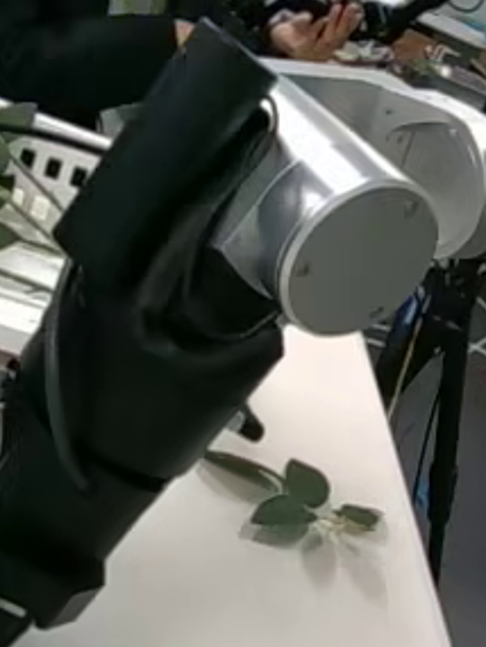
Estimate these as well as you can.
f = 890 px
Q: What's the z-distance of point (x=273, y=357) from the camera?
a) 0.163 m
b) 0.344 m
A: b
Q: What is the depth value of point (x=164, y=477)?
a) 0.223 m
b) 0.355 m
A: b
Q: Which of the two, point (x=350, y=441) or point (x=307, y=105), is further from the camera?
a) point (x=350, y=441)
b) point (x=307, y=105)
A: a
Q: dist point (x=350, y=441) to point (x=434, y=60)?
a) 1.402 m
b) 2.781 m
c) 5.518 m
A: b
